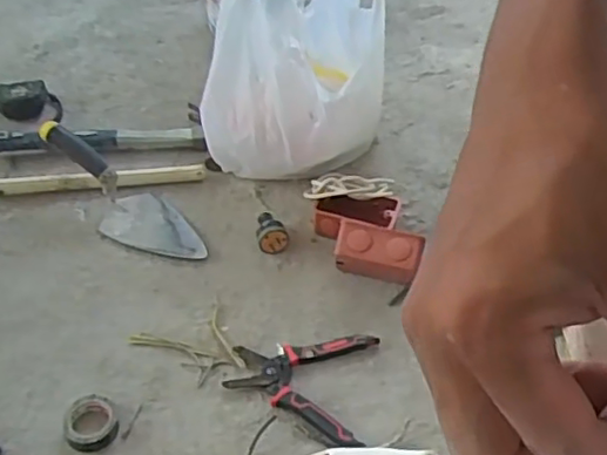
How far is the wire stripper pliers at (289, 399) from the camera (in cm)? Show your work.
Edges: (234, 346), (375, 346)
Real span across the view: about 15.1 cm
Span in the image = 375 - 234 = 141 px
Focal length: about 710 px
Distance from the camera = focal length * real span / span in the image = 710 * 15.1 / 141 = 76.0 cm
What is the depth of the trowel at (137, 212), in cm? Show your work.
Edges: (38, 132), (208, 255)
Real span across the view: about 26.9 cm
Span in the image = sqrt((208 - 38)^2 + (255 - 132)^2) = 210 px
Distance from the camera = focal length * real span / span in the image = 710 * 26.9 / 210 = 90.9 cm
